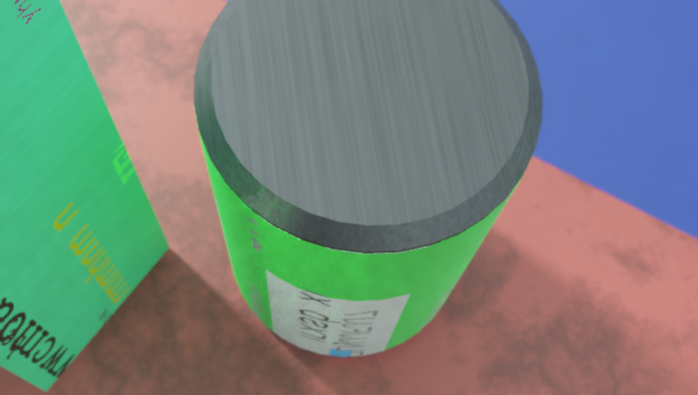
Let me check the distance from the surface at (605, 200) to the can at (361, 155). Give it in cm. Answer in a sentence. I'd say 14.8 cm.
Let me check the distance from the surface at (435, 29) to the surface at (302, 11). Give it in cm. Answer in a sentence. I'd say 2.9 cm.
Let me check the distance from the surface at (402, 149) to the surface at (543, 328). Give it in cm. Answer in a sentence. I'd say 12.5 cm.
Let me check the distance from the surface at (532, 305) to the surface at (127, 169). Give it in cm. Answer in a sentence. I'd say 13.7 cm.
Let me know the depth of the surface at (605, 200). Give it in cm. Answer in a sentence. I'd say 28.4 cm.
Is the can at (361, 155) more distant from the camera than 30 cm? nope
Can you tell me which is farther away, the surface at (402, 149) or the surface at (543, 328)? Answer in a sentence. I'd go with the surface at (543, 328).
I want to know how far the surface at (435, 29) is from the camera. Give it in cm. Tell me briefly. Close to 17.6 cm.
